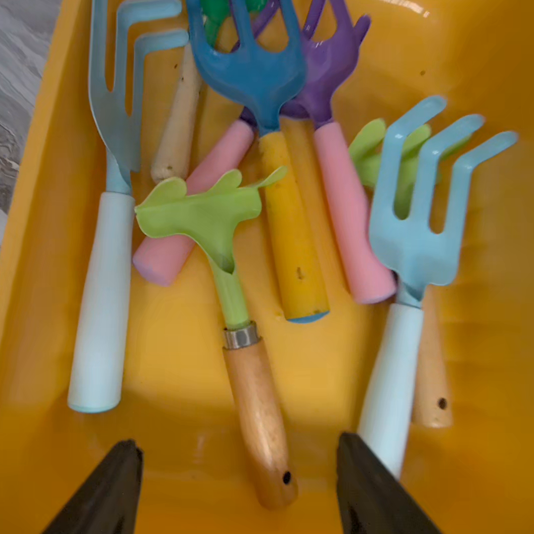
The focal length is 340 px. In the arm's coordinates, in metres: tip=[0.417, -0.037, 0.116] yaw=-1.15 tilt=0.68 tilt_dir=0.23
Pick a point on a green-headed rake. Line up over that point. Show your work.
Green-headed rake: at (254, 409)
Where the gripper would land: (210, 390)
Error right in the image ≈ 0.019 m
Error up in the image ≈ -0.005 m
Image right, in the arm's axes = (cos(yaw), sin(yaw)) = (cos(-1.15), sin(-1.15)) = (0.408, -0.913)
Image up, in the arm's axes = (-sin(yaw), cos(yaw)) = (0.913, 0.408)
Move = error right × image right + error up × image up = 0.019 × (0.408, -0.913) + (-0.005) × (0.913, 0.408) = (0.003, -0.019) m
Goal = tip + move = (0.417, -0.037) + (0.003, -0.019) = (0.420, -0.056) m
Distance to move = √(0.003² + (-0.019)²) = 0.019 m
Lined up before moving (within 0.02 m)? 0.019 < 0.02, so yes
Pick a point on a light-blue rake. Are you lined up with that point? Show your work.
Light-blue rake: at (416, 242)
Where the gripper would land: (210, 390)
Error right in the image ≈ 0.114 m
Error up in the image ≈ 0.077 m
Image right, in the arm's axes = (cos(yaw), sin(yaw)) = (cos(-1.15), sin(-1.15)) = (0.408, -0.913)
Image up, in the arm's axes = (-sin(yaw), cos(yaw)) = (0.913, 0.408)
Move = error right × image right + error up × image up = 0.114 × (0.408, -0.913) + 0.077 × (0.913, 0.408) = (0.117, -0.073) m
Goal = tip + move = (0.417, -0.037) + (0.117, -0.073) = (0.534, -0.110) m
Distance to move = √(0.117² + (-0.073)²) = 0.138 m
Lined up (within 0.02 m)? 0.138 ≥ 0.02, so no
